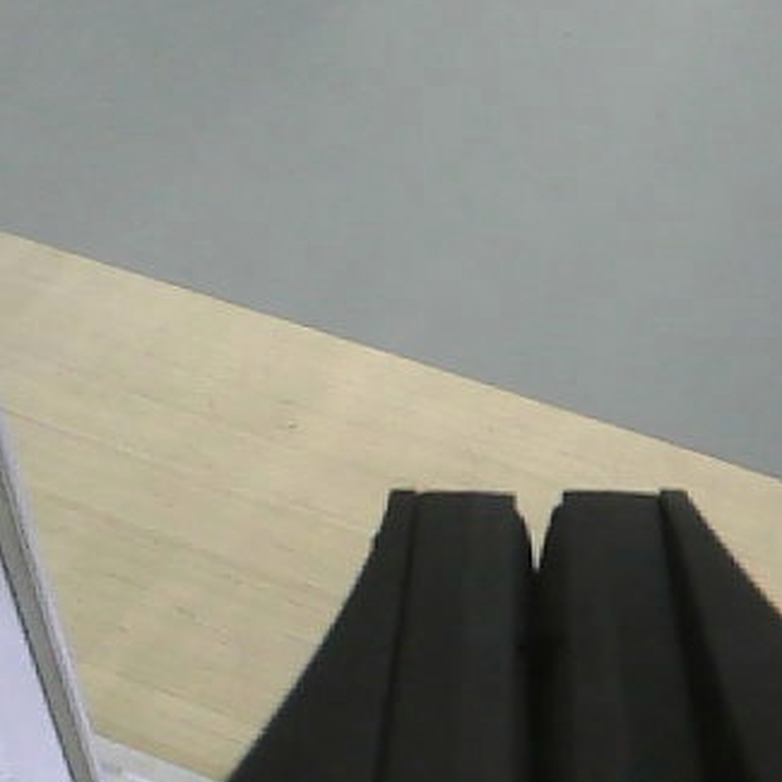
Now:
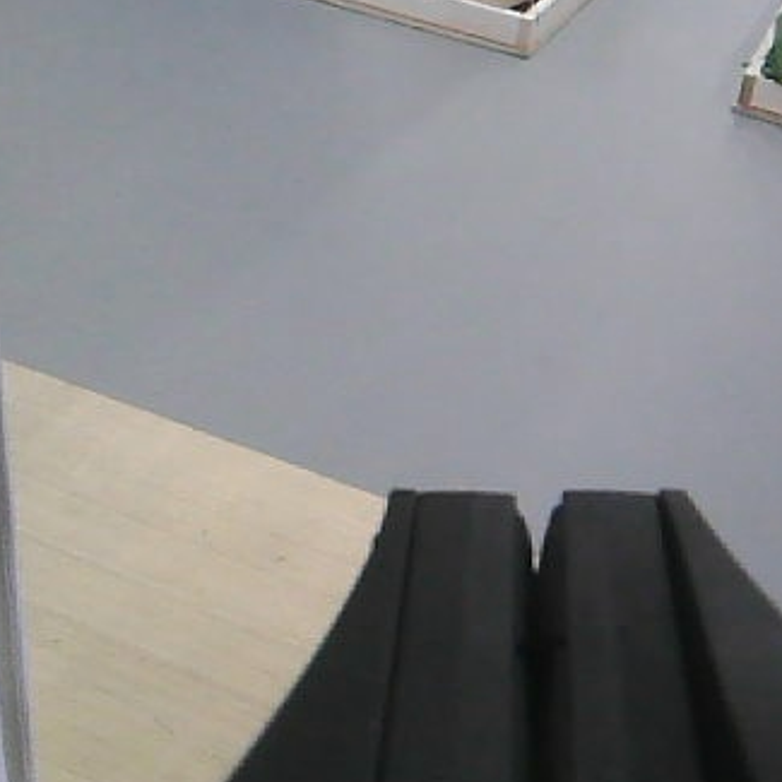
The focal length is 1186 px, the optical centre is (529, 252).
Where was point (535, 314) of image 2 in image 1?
[545, 140]
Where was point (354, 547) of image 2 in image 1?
[368, 414]
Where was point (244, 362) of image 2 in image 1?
[239, 213]
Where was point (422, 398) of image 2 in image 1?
[430, 242]
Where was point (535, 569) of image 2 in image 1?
on the gripper
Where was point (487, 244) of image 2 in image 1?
[490, 64]
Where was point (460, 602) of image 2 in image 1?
on the gripper
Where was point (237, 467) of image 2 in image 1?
[239, 331]
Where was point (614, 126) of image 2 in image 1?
out of view
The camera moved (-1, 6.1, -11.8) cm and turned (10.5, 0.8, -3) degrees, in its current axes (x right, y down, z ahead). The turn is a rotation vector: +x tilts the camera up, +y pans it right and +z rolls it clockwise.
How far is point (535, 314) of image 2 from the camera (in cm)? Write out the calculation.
In image 1: (545, 140)
Lens distortion: small
Corrected for the turn = (545, 140) rotated by (-10.5, -0.8, 3) degrees = (529, 358)
Disparity in y = 358 - 314 = 44 px
Pixels from centre = 358 - 252 = 106 px
Depth = (focal length * move down - pixels from centre * move ahead) / disparity = (1186 * 6.1 - 106 * (-11.8)) / 44 = (7234.6 - (-1250.8)) / 44 = 8485.4 / 44 = 192.8 cm
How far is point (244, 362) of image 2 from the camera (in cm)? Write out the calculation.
In image 1: (239, 213)
Lens distortion: small
Corrected for the turn = (239, 213) rotated by (-10.5, -0.8, 3) degrees = (215, 416)
Disparity in y = 416 - 362 = 54 px
Pixels from centre = 416 - 252 = 164 px
Depth = (focal length * move down - pixels from centre * move ahead) / disparity = (1186 * 6.1 - 164 * (-11.8)) / 54 = (7234.6 - (-1935.2)) / 54 = 9169.8 / 54 = 169.8 cm
